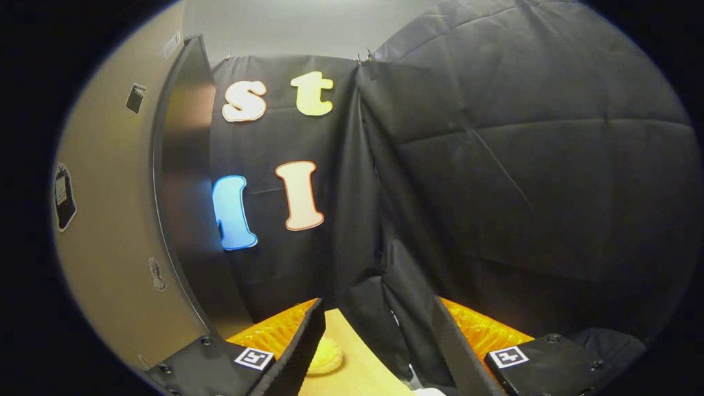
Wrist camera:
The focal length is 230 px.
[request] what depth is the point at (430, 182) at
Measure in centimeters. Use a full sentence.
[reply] The camera is separated from the point at (430, 182) by 64.3 centimeters.
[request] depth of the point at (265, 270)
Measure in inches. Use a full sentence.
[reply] Seen from the camera, the point at (265, 270) lies at a depth of 32.0 inches.
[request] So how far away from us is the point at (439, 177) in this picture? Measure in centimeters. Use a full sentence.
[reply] From the lens, the point at (439, 177) is about 60.5 centimeters away.
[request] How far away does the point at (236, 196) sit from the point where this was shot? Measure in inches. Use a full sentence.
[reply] The camera sees the point at (236, 196) at a depth of 29.0 inches.
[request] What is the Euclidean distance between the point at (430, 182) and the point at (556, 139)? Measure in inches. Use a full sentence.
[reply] Between the point at (430, 182) and the point at (556, 139), the distance is 16.2 inches.
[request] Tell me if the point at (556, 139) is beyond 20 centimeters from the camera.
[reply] Yep.
